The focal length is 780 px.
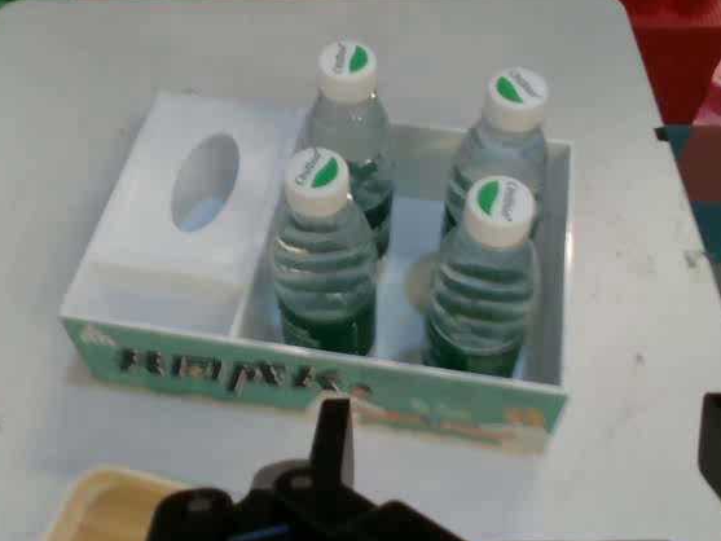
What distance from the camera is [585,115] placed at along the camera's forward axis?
66.1cm

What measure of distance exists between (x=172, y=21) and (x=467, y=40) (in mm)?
273

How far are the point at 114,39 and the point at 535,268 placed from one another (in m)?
0.49

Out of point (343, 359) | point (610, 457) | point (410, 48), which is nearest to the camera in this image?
point (343, 359)

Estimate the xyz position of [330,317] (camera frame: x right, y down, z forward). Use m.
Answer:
(-0.017, 0.026, 0.436)

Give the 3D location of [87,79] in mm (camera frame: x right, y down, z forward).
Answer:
(-236, -166, 693)

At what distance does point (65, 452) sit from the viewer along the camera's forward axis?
1.640 feet

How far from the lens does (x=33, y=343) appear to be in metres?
0.55

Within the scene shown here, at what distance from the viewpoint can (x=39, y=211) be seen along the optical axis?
611mm

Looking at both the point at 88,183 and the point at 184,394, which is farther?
the point at 88,183

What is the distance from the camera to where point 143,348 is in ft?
1.57

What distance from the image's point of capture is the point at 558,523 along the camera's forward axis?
467 millimetres

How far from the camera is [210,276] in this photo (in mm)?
477

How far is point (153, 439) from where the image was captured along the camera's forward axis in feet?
1.65

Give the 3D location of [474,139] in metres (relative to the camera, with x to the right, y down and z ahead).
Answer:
(0.064, -0.074, 0.438)

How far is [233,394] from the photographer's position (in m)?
0.51

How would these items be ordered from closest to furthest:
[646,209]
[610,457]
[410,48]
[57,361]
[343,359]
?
[343,359] → [610,457] → [57,361] → [646,209] → [410,48]

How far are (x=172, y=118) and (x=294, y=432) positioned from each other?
0.24m

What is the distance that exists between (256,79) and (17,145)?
20.3cm

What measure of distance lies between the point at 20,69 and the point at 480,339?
507 mm

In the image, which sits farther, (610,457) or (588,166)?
(588,166)

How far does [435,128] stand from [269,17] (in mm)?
269

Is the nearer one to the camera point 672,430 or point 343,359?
point 343,359
